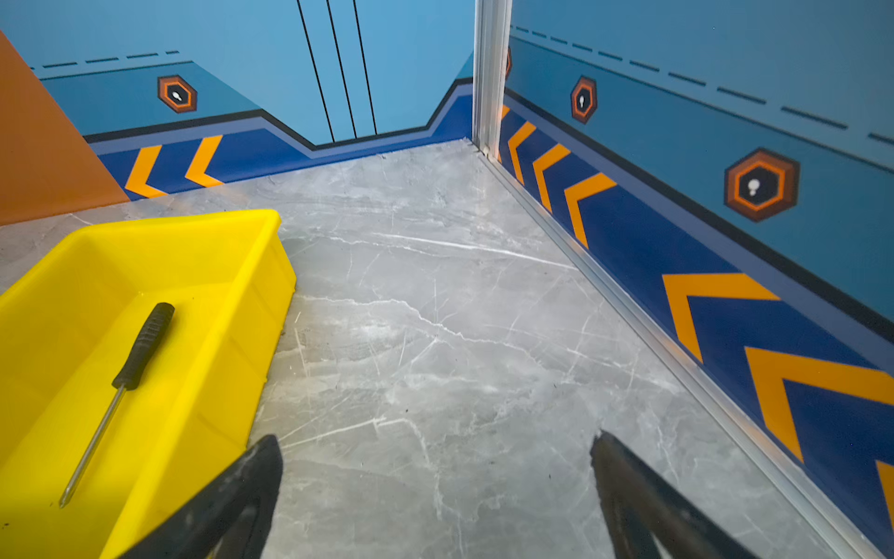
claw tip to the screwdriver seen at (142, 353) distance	11.1 in
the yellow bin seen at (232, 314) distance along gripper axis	4.0 in
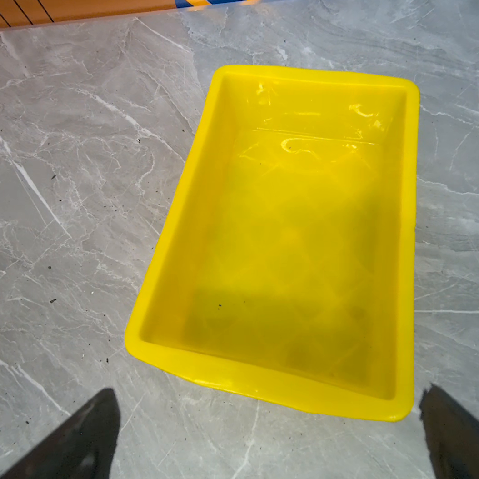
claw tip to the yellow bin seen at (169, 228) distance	6.3 in
